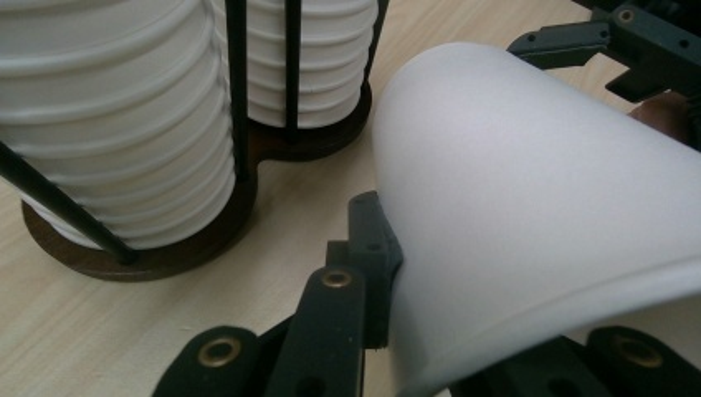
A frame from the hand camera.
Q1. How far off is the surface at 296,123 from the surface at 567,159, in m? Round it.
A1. Roughly 0.15 meters.

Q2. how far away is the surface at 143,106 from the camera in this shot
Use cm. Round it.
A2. Close to 10 centimeters.

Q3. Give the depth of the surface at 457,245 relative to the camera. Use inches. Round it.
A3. Maybe 3 inches.

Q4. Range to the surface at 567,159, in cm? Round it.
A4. 7 centimeters.

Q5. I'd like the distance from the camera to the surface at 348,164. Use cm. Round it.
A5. Estimated at 22 centimeters.

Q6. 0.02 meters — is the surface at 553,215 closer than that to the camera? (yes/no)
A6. no

